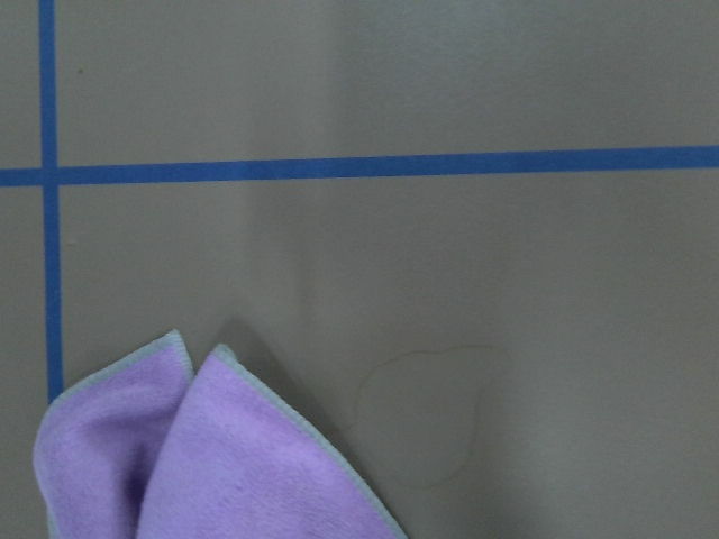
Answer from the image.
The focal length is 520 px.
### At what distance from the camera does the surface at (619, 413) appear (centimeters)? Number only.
24.6

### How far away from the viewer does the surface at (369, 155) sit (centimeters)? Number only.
25.9

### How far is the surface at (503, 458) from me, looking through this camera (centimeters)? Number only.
25.6

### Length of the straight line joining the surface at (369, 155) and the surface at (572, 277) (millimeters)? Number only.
115

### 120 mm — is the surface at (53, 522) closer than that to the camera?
Nope.

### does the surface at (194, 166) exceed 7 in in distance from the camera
Yep.

